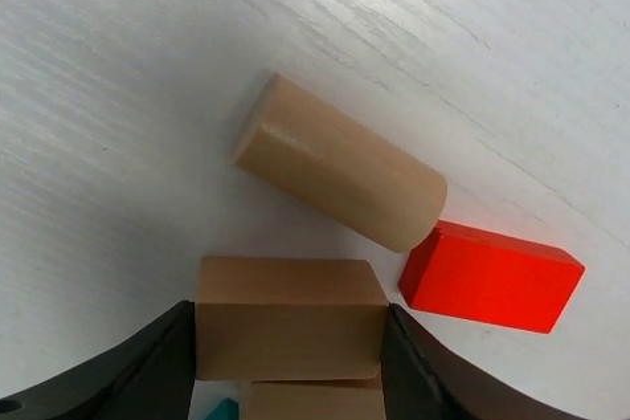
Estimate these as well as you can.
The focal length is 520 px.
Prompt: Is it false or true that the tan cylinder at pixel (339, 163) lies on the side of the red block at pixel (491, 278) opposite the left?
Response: false

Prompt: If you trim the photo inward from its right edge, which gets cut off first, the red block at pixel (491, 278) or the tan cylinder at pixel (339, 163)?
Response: the red block

